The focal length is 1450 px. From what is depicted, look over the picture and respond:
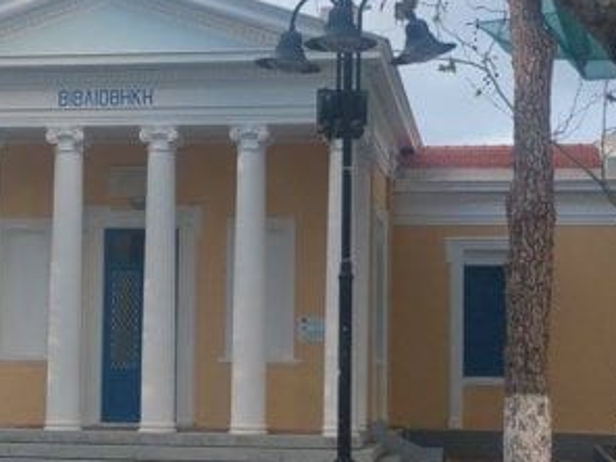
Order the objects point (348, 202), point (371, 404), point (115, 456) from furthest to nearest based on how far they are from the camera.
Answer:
point (371, 404) → point (115, 456) → point (348, 202)

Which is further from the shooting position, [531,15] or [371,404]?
[371,404]

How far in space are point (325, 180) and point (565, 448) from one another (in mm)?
8103

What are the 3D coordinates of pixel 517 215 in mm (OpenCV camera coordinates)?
(2049, -150, 14404)

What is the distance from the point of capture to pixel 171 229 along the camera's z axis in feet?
76.4

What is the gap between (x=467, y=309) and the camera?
2955 cm

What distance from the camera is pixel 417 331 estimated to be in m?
29.6

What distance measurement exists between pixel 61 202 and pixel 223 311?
12.3 feet

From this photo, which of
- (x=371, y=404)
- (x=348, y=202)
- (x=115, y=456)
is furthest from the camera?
(x=371, y=404)

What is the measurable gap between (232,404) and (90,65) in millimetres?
5877

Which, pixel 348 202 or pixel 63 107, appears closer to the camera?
pixel 348 202

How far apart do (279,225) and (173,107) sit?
3.24m

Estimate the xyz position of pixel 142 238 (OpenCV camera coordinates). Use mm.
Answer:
(-2937, 127, 25671)

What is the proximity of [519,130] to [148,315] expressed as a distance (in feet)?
32.6

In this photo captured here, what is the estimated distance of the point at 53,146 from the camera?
25.3 meters

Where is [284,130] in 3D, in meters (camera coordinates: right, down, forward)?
(-0.39, -1.65, 23.82)

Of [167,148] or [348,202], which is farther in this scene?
[167,148]

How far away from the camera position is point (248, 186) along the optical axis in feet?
75.7

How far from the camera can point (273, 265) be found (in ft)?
82.7

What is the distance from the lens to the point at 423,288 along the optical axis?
2953 cm

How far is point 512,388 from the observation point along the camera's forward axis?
14.2m

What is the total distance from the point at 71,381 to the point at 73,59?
203 inches

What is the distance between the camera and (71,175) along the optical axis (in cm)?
2330
